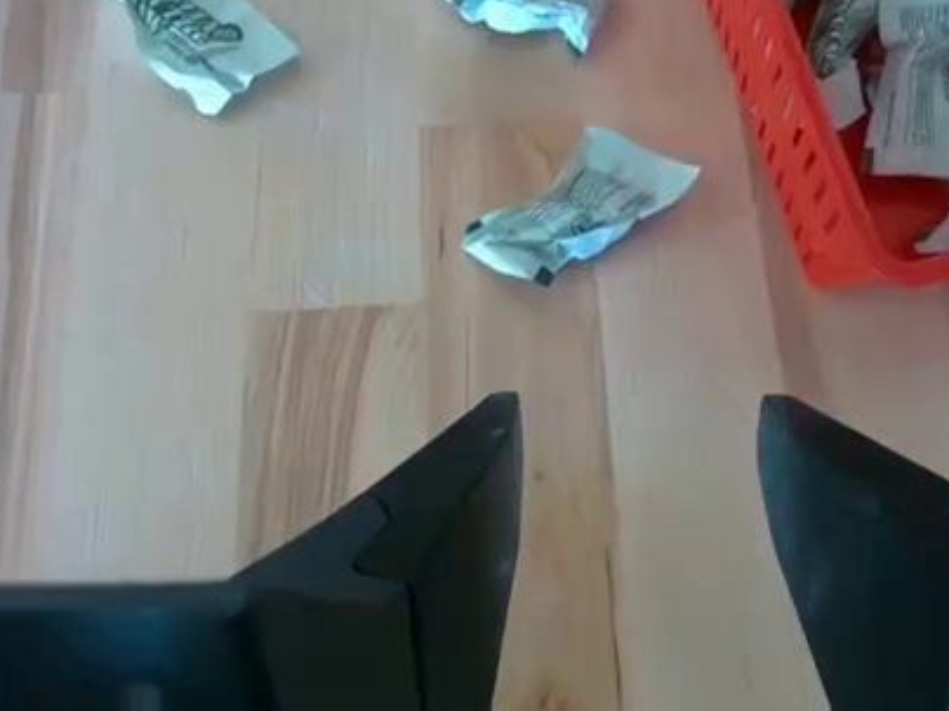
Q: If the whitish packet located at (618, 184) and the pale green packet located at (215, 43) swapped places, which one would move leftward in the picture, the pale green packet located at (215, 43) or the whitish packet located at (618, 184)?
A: the whitish packet
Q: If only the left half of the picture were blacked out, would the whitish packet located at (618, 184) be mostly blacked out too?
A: no
